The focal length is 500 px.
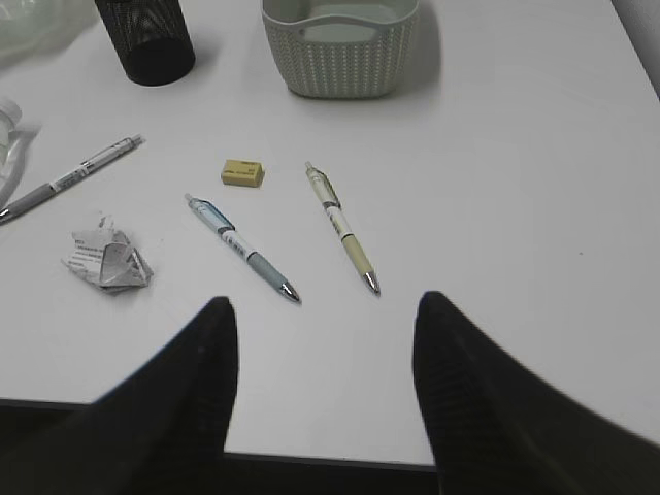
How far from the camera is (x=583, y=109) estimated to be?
489 mm

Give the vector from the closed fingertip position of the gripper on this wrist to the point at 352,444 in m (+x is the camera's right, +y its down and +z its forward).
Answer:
(0.013, 0.108, 0.192)

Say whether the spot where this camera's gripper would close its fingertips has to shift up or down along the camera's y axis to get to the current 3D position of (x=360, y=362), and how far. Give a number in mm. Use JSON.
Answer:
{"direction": "down", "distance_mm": 66}

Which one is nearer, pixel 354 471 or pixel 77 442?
pixel 77 442

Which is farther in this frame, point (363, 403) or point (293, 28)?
point (293, 28)

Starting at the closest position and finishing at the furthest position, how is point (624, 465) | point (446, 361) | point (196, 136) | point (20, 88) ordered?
point (624, 465), point (446, 361), point (196, 136), point (20, 88)

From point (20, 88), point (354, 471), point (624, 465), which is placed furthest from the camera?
point (20, 88)

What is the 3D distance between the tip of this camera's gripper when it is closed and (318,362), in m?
0.23

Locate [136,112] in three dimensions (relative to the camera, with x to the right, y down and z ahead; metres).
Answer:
(-0.199, -0.118, 0.517)

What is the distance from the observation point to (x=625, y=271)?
0.38 metres

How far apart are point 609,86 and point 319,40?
0.29 meters

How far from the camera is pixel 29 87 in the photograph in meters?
0.55

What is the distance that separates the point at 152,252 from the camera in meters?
0.41

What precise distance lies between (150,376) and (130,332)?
0.31 meters

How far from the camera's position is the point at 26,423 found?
0.34 meters

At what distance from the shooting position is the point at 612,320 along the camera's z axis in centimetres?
35.6

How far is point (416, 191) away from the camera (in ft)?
1.43

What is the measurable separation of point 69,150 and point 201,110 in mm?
129

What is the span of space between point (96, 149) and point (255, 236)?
0.642 ft

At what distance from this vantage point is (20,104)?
53.2cm

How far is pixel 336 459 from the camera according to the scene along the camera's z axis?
0.31 meters

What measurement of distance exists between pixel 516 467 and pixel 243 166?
0.41 m

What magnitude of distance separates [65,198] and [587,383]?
43.6 centimetres

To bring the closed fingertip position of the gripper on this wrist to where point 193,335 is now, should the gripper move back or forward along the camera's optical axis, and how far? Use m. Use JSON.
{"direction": "back", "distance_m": 0.024}

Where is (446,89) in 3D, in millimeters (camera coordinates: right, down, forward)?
(116, -142, 518)

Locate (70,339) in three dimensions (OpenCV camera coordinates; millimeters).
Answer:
(-188, 80, 366)

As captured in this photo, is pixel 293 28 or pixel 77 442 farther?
pixel 293 28
